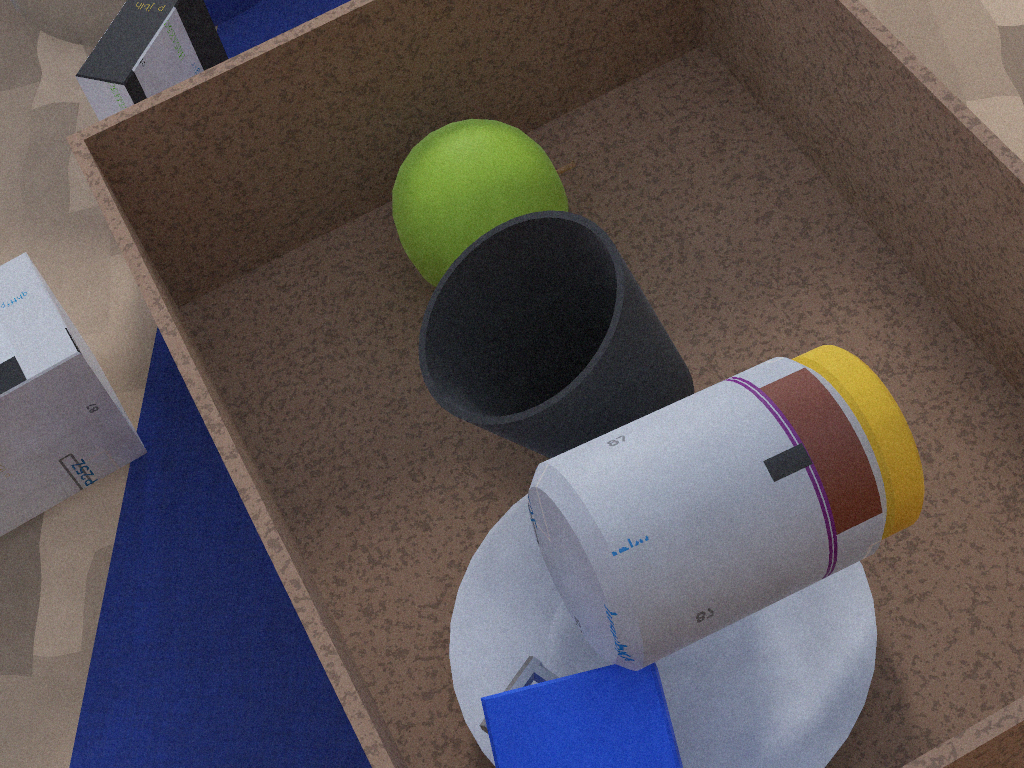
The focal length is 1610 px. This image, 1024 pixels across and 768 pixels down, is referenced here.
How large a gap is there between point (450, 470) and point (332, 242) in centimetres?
14.5

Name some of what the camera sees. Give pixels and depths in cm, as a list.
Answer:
- jar (725, 502): 50.7 cm

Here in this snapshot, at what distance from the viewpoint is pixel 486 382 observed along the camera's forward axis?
0.624 m

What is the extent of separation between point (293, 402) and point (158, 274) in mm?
85

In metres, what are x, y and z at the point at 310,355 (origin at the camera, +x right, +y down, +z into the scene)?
(-0.091, -0.013, 0.729)

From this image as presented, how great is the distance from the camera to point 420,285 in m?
0.741

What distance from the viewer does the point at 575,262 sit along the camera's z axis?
0.616 m

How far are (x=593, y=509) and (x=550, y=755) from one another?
9.2 cm

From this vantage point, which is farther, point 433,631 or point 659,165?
point 659,165

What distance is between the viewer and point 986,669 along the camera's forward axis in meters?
0.595

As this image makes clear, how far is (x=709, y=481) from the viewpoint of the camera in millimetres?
508

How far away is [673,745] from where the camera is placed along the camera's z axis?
1.750 ft

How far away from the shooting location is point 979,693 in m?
0.591

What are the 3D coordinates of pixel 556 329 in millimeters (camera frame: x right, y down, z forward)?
(18, -22, 645)

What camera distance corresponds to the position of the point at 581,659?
0.620 m

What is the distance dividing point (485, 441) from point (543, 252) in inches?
4.20

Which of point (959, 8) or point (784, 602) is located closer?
point (784, 602)

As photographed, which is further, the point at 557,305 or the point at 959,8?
the point at 959,8
